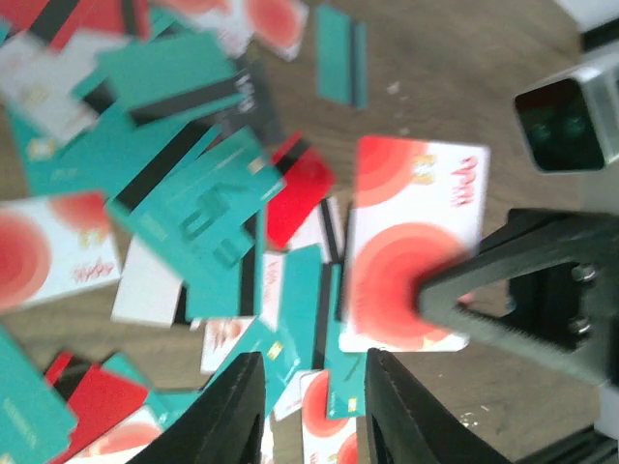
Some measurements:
quick one: x, y, z of the card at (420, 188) from the camera in centimeters? axes x right, y down, z forward. (4.2, -1.8, 15.0)
Using camera axes x right, y down, z forward, what displacement in centimeters would take the gripper's fingertips to the red circle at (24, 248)? (-15.5, -2.7, 10.5)
